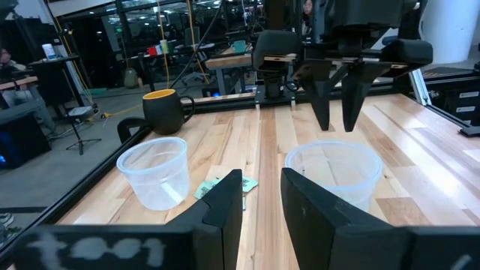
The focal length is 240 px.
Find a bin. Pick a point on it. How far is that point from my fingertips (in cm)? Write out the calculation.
Where the fingertips would meet: at (264, 180), depth: about 11.0 cm
Bin: at (334, 174), depth: about 33.4 cm
Forward = object depth - fingertip depth = 33.4 - 11.0 = 22.4 cm
Right of the fingertips: about 11.7 cm
Down from the fingertips: about 3.1 cm
Straight-line distance = sqrt(forward^2 + right^2 + down^2) = sqrt(22.4^2 + 11.7^2 + 3.1^2) = 25.5 cm
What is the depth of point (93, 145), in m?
3.13
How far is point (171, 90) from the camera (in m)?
0.66
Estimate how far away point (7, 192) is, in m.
2.32
